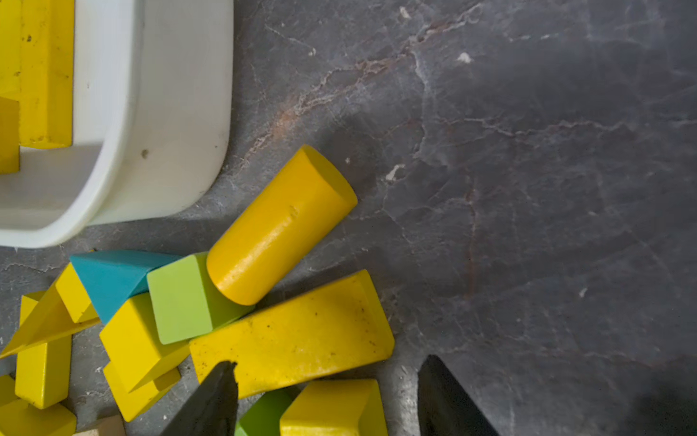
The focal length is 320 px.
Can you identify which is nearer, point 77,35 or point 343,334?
point 343,334

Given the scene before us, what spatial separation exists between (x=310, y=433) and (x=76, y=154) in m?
0.205

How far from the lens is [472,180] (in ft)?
0.400

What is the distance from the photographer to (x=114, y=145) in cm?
9.2

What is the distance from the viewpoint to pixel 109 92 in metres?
0.179

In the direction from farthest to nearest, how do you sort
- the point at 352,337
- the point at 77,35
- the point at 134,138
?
1. the point at 77,35
2. the point at 352,337
3. the point at 134,138

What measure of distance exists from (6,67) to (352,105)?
0.234 metres

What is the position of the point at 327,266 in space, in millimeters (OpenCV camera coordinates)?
(-10, 19, 140)

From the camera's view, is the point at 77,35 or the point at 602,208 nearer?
the point at 602,208

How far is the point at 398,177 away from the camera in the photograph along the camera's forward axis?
130mm

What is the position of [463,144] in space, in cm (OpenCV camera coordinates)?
(4.2, -2.6, 12.3)

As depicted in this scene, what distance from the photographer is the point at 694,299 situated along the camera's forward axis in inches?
4.13

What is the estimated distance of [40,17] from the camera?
0.175 meters

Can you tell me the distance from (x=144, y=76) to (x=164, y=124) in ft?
0.055

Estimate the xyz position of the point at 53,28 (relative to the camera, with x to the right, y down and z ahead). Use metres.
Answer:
(-0.180, -0.108, 0.176)

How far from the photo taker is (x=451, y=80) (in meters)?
0.123

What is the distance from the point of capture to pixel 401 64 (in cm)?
12.9

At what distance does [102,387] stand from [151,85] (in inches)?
7.19

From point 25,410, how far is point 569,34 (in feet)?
1.088

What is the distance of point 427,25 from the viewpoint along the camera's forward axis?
4.93 inches

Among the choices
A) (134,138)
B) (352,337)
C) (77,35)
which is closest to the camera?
(134,138)

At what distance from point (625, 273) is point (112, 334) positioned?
0.202 m

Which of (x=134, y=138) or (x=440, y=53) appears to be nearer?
(x=134, y=138)
